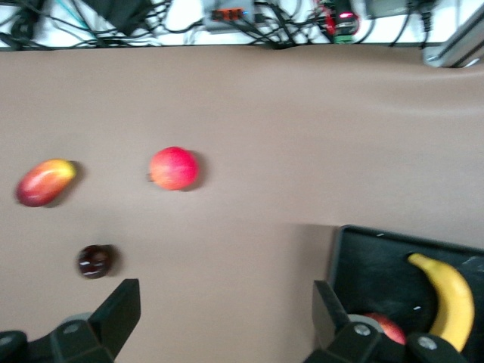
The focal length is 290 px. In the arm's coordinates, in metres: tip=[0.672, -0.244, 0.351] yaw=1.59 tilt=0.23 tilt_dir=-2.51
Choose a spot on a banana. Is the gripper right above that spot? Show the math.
Banana: at (454, 319)
Spot straight below the gripper: (266, 239)
Offset right in the picture ≈ 0.278 m
Offset up in the picture ≈ -0.114 m
Picture right, in the arm's axes = (cos(yaw), sin(yaw)) = (cos(1.59), sin(1.59)) = (-0.019, 1.000)
Picture up, in the arm's axes = (-sin(yaw), cos(yaw)) = (-1.000, -0.019)
Move = offset right × picture right + offset up × picture up = 0.278 × (-0.019, 1.000) + (-0.114) × (-1.000, -0.019) = (0.109, 0.280) m
Target = tip + move = (0.672, -0.244) + (0.109, 0.280) = (0.781, 0.036) m
Length of the move = √(0.109² + 0.280²) = 0.300 m
Lined up (within 0.02 m)? 0.300 ≥ 0.02, so no
